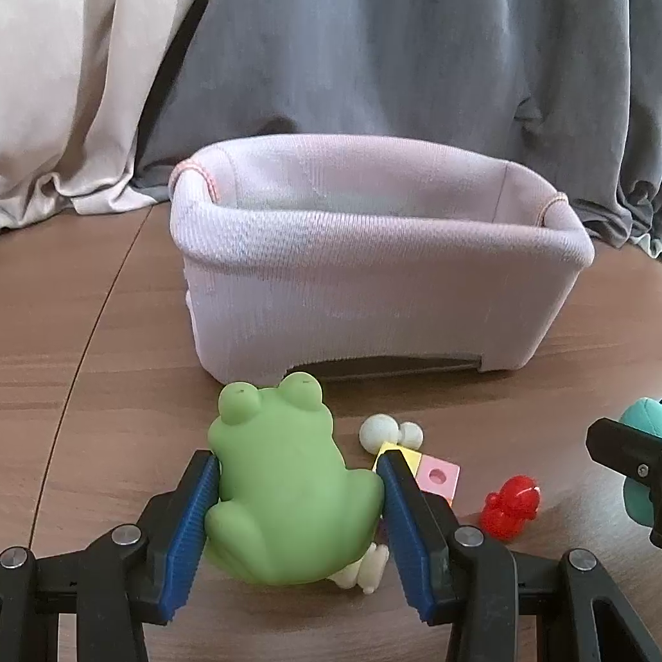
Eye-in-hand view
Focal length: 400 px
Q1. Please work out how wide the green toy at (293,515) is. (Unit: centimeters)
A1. 4.5 centimetres

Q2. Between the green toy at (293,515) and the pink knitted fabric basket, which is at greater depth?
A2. the pink knitted fabric basket

